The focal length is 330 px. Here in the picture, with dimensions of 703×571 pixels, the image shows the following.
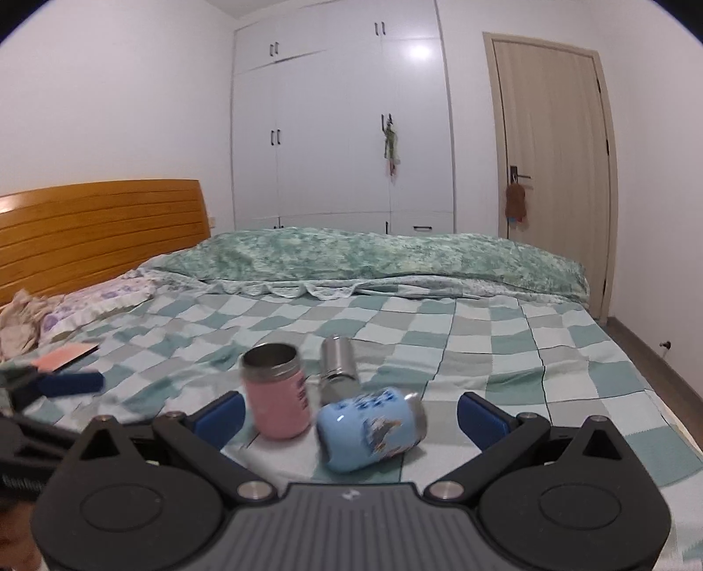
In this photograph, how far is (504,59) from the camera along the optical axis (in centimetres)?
153.7

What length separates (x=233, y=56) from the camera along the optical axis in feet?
6.607

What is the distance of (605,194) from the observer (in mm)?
1630

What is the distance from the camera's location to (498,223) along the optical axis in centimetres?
193.5

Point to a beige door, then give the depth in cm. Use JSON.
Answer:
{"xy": [553, 167], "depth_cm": 170.0}

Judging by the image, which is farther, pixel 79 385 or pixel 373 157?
pixel 373 157

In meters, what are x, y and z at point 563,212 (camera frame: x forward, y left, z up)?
(1.775, -1.390, 0.697)

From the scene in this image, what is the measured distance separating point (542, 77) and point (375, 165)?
1405 millimetres

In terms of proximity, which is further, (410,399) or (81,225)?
(81,225)

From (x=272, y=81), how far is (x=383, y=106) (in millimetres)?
953

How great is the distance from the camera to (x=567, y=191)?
5.640 feet

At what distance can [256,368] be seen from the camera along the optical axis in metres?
0.367

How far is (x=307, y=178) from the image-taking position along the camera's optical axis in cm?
221.9

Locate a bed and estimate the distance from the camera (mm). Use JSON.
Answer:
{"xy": [483, 351], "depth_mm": 621}

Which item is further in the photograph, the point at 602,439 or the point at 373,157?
the point at 373,157

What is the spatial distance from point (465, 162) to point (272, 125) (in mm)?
1466

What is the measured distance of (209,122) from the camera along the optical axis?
200.7 cm

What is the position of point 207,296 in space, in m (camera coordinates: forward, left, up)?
(1.027, 0.497, 0.069)

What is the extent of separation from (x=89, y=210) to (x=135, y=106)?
2.531 feet
